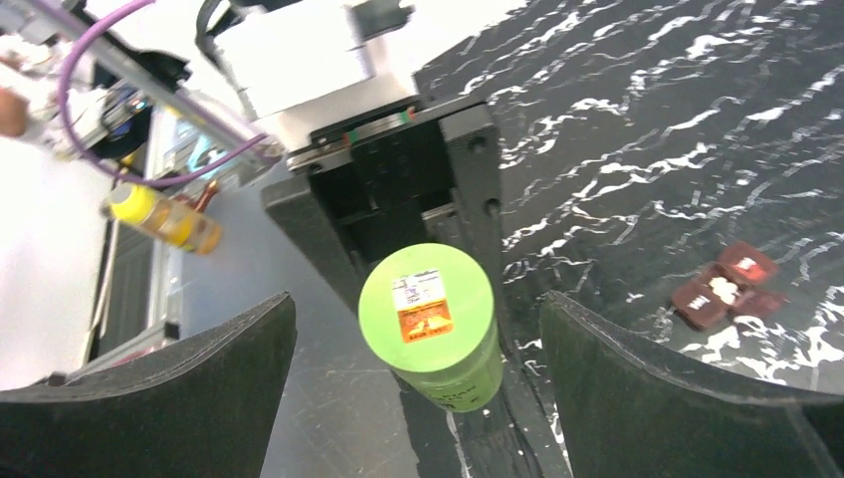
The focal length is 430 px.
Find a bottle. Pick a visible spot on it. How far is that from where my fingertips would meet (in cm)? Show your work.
Where the fingertips would meet: pixel (417, 298), depth: about 14.9 cm
Bottle: pixel (156, 214), depth: about 70.8 cm
Ahead = object depth - fingertip depth = 70.8 - 14.9 = 55.9 cm
Right of the fingertips: about -43.8 cm
Down from the fingertips: about -6.7 cm
Total distance = sqrt(ahead^2 + right^2 + down^2) = sqrt(55.9^2 + (-43.8)^2 + (-6.7)^2) = 71.3 cm
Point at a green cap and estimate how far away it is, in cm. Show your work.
Location: (429, 271)
Edge pixels: (377, 356), (473, 260)
Apparent size = sqrt((473 - 377)^2 + (356 - 260)^2) = 136 px
True size: about 4.9 cm
Distance = focal length * true size / apparent size = 430 * 4.9 / 136 = 15.5 cm
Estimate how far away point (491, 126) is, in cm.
17.0
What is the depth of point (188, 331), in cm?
73.7
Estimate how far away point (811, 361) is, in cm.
36.4
